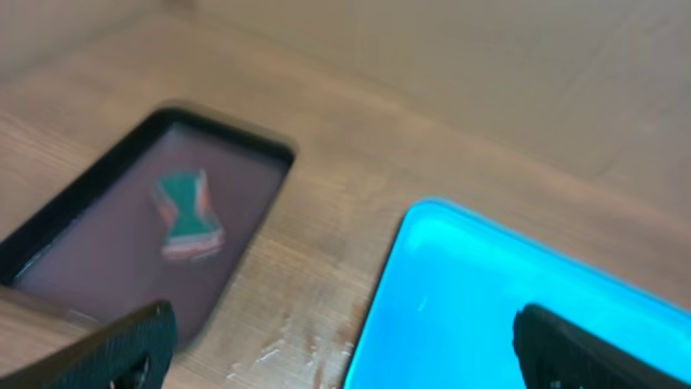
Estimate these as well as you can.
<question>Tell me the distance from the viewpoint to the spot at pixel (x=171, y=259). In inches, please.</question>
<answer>About 13.8 inches</answer>
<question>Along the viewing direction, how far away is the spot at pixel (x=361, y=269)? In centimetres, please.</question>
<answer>About 39.8 centimetres</answer>
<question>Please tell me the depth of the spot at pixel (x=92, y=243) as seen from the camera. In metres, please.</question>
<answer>About 0.343 metres</answer>
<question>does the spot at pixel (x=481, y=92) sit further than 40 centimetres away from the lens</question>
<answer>Yep</answer>
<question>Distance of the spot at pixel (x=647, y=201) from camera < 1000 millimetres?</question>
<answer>Yep</answer>
